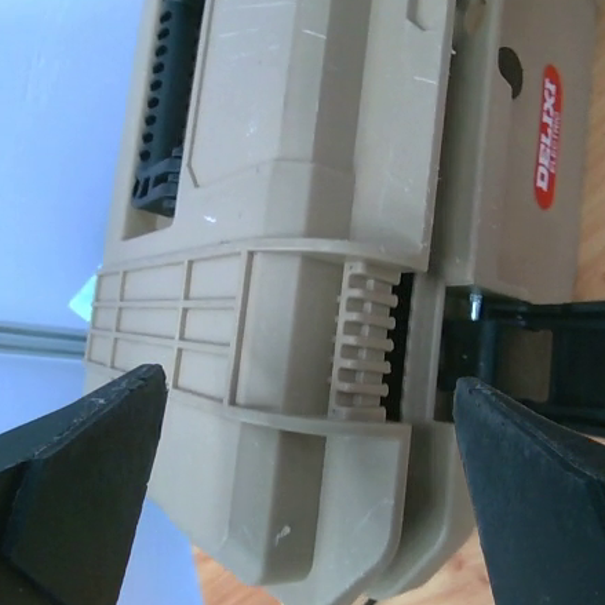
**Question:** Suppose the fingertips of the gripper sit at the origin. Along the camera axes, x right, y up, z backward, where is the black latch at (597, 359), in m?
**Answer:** 0.099, 0.003, -0.033

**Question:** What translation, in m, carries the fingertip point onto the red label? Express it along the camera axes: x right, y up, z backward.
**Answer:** 0.134, 0.143, -0.146

